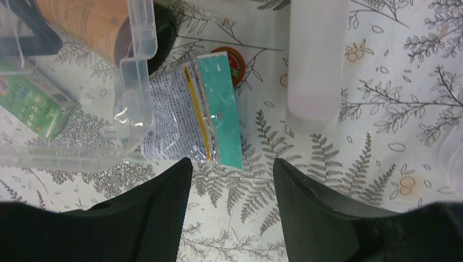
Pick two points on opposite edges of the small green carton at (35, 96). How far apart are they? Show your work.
Real size: about 3.6 cm
Edge pixels: (18, 118), (49, 80)
Size in the image = sqrt((49 - 18)^2 + (118 - 80)^2) = 49 px
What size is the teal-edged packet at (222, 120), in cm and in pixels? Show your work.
Real size: about 7.6 cm
Edge pixels: (210, 54), (230, 165)
Size in the image = sqrt((230 - 210)^2 + (165 - 54)^2) = 113 px
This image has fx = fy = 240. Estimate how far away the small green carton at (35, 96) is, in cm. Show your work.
Depth = focal length * real size / size in the image = 240 * 3.6 / 49 = 17.6 cm
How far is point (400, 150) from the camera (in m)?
0.151
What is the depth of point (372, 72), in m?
0.141
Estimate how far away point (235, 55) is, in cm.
15.1
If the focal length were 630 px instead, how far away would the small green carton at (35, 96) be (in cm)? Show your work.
Depth = focal length * real size / size in the image = 630 * 3.6 / 49 = 46.3 cm
